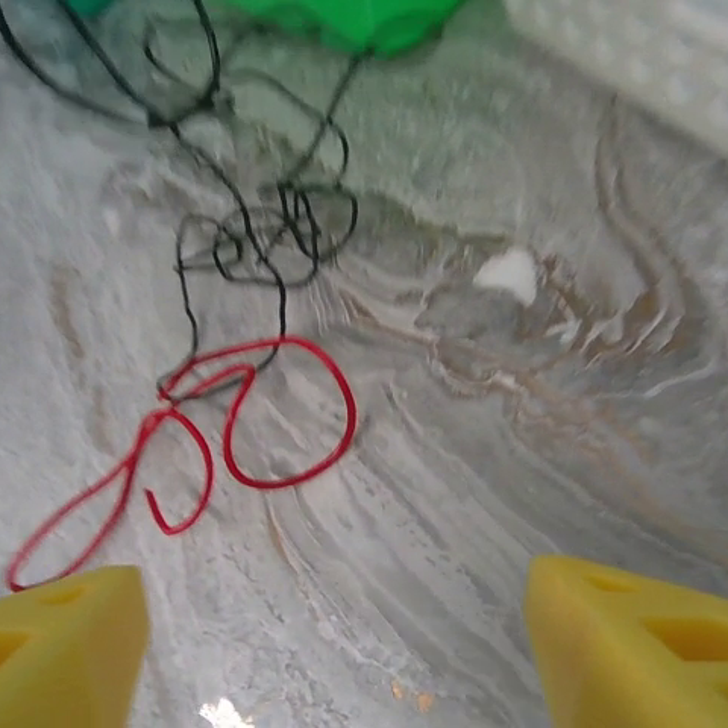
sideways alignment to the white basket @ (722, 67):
Right: 9.7 cm
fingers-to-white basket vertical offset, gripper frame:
Up: 7.7 cm
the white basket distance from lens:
14.5 cm
